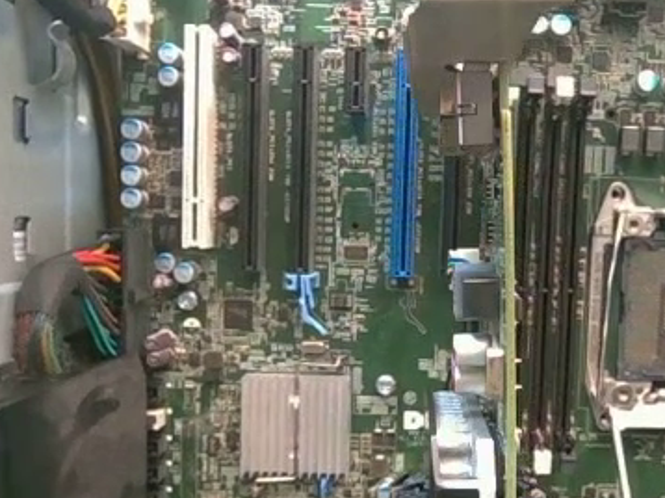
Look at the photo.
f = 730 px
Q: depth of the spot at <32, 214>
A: approx. 26.2 centimeters
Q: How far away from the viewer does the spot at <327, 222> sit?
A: approx. 30.4 centimeters
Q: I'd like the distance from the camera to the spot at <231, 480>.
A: approx. 31.1 centimeters
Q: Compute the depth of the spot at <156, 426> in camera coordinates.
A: approx. 30.7 centimeters
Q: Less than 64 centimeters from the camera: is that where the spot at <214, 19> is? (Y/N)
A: Y
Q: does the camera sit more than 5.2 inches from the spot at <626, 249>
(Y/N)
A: Y
